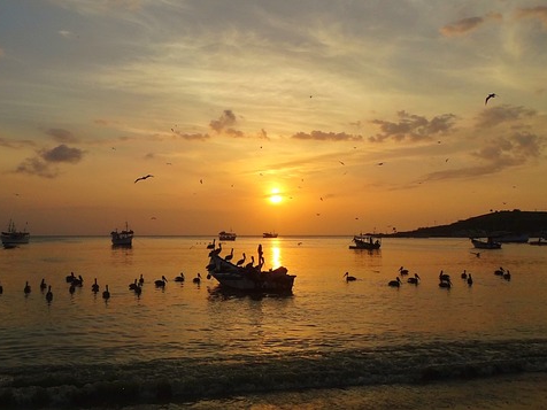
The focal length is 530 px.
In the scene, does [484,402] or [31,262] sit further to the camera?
[31,262]

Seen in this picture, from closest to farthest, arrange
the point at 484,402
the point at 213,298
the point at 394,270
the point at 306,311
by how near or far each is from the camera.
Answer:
the point at 484,402
the point at 306,311
the point at 213,298
the point at 394,270

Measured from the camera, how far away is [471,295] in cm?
3879

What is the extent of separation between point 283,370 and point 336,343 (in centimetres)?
509

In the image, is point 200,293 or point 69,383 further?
point 200,293

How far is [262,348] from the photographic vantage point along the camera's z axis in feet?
67.0

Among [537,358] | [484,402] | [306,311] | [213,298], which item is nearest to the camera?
[484,402]

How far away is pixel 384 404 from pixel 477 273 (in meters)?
48.9

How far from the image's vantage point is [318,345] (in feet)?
69.3

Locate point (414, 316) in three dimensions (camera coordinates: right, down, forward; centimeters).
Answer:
(747, 595, 2884)

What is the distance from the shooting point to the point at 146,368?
17.1 metres

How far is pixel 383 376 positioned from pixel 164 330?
37.4 ft

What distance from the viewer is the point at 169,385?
1511 cm

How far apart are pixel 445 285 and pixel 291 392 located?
3185 cm

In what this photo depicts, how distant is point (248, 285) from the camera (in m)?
40.3

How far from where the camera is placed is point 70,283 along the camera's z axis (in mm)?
44409

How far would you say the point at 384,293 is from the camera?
40762mm

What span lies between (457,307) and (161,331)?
18.5 meters

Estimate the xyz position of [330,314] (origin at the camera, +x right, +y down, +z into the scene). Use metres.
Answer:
(3.14, 6.07, 29.81)

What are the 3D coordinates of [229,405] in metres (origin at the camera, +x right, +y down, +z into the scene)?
(-1.17, 5.29, 13.97)

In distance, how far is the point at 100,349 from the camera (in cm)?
2020

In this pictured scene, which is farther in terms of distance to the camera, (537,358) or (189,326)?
(189,326)

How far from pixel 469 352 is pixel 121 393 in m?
12.3
